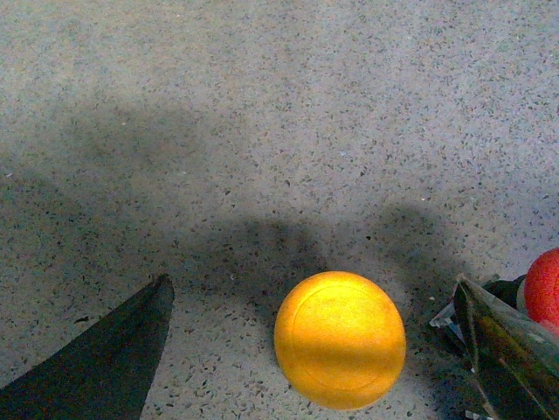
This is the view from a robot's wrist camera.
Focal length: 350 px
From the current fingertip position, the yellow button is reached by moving 1 cm right, 1 cm down and 1 cm back.
